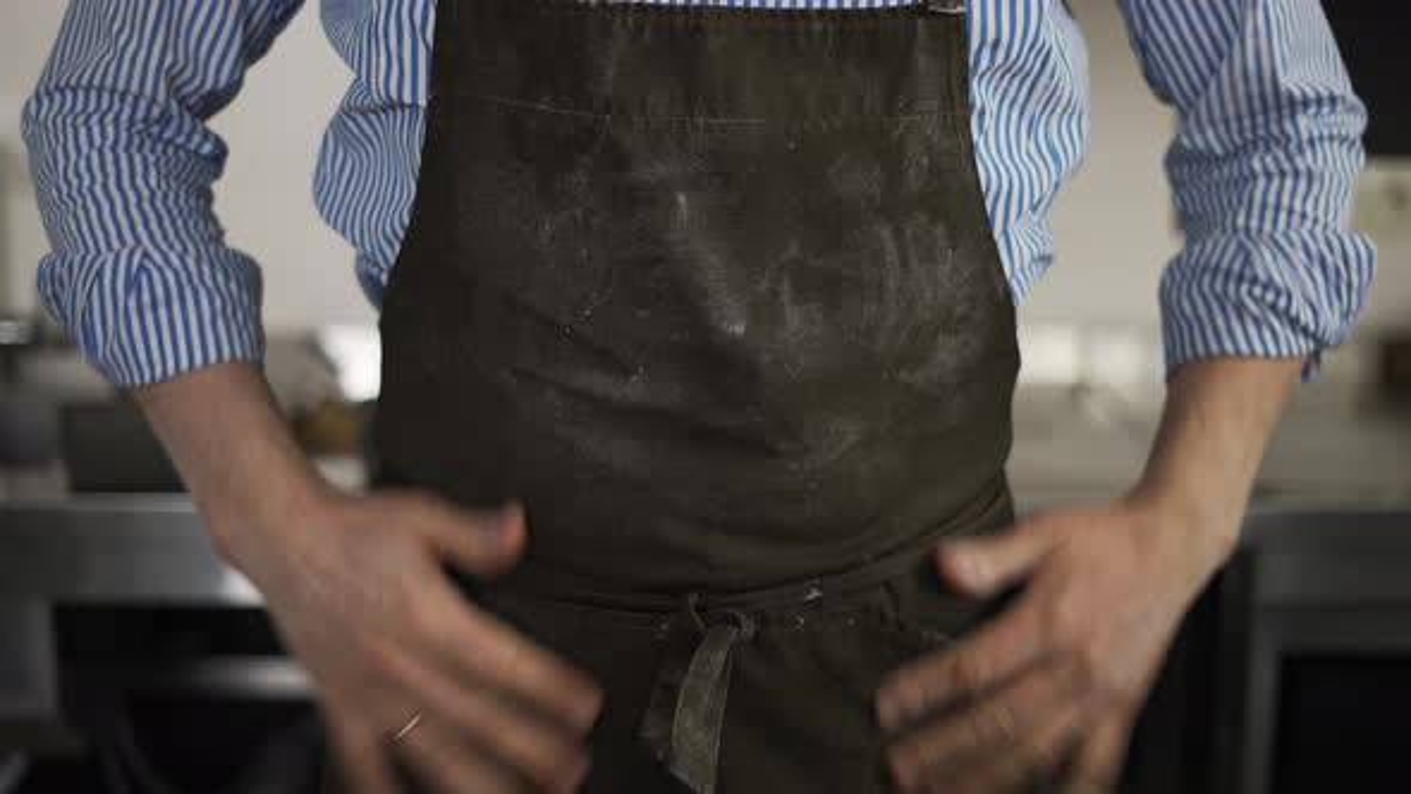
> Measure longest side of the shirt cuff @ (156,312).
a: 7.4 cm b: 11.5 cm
b
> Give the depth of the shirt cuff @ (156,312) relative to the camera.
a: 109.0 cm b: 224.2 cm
a
